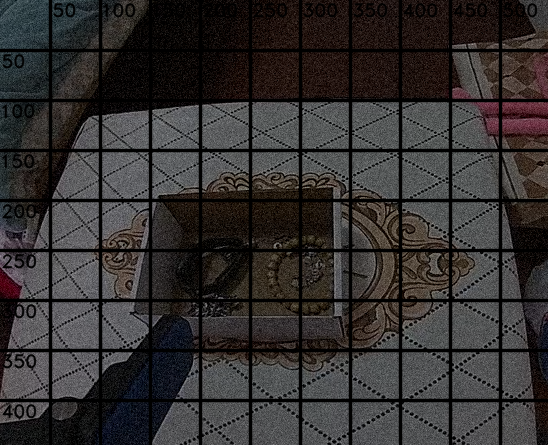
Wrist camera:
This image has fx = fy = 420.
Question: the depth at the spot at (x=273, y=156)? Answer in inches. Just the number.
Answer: 19.3

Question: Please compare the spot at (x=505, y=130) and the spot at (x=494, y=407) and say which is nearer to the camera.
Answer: spot at (x=494, y=407)

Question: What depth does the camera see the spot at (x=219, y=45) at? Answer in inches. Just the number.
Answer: 54.0

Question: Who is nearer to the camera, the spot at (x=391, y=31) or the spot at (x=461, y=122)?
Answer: spot at (x=461, y=122)

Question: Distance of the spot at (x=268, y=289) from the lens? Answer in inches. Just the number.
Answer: 16.0

